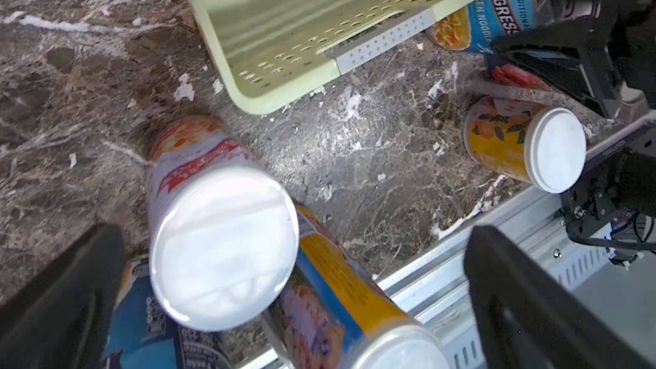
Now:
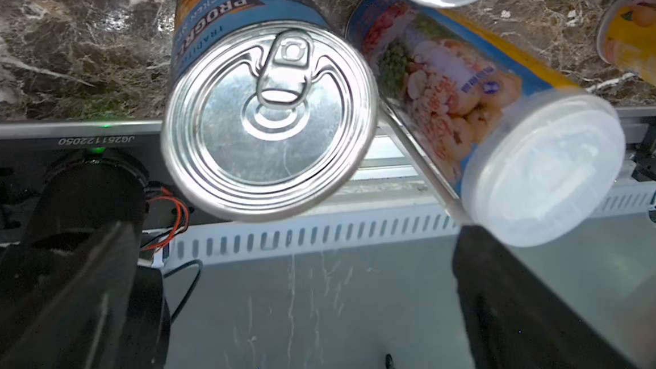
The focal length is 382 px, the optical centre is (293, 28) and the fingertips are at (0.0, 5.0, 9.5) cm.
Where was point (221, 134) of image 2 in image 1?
out of view
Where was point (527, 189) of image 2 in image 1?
out of view
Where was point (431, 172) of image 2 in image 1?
out of view
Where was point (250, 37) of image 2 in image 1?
out of view
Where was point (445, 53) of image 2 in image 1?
[300, 305]
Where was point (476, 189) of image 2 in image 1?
out of view
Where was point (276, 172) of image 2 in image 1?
out of view
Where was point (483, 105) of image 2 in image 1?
[323, 368]
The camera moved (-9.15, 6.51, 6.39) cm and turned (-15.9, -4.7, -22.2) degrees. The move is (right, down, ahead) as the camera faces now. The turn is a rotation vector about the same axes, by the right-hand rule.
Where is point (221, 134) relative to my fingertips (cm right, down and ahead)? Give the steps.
In image 1: out of view, so can't triangulate
Depth by eye ~ 14.5 cm
Right of the camera ~ -2.7 cm
Down from the camera ~ 3.8 cm
Offset = (right, down, depth) - fingertips = (-2.7, 3.8, 14.5) - (0.0, 5.0, 9.5) = (-2.7, -1.2, 5.0) cm
Between the fingers? no
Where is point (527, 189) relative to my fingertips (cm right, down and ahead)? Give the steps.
In image 1: out of view, so can't triangulate
Depth by eye ~ 14.4 cm
Right of the camera ~ 8.9 cm
Down from the camera ~ 5.7 cm
Offset = (right, down, depth) - fingertips = (8.9, 5.7, 14.4) - (0.0, 5.0, 9.5) = (8.9, 0.7, 4.9) cm
Between the fingers? no
